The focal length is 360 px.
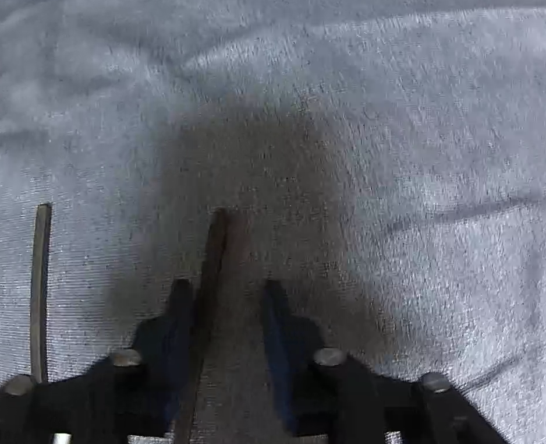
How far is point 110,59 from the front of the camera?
16.7 centimetres

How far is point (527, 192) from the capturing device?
13.4 centimetres

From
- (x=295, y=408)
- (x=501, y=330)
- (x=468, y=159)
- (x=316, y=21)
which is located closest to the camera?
(x=295, y=408)

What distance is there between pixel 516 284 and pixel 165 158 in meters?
0.160

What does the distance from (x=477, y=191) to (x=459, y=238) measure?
23 millimetres

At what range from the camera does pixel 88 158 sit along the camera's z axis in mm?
150

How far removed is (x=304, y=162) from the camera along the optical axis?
143 millimetres

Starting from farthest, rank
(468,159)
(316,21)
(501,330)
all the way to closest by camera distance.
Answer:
(316,21), (468,159), (501,330)

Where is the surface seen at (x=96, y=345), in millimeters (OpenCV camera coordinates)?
(-69, 51, 126)

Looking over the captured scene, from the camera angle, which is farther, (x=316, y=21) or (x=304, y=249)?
(x=316, y=21)

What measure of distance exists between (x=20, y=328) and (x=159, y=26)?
0.574 feet

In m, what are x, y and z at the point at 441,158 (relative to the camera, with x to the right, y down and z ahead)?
(0.073, -0.026, 0.141)

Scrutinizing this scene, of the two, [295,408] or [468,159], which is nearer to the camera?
[295,408]

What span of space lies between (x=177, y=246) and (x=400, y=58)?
0.447ft

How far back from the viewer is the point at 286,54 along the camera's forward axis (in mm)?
160

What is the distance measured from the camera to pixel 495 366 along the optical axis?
0.116 meters

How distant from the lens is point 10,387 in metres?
0.061

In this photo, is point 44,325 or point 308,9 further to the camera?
point 308,9

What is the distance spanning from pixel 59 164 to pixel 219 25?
0.362 ft

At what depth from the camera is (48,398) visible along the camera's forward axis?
0.218 ft

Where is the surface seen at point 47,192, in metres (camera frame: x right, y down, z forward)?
(-0.107, -0.013, 0.146)

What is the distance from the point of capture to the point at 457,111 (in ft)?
0.481
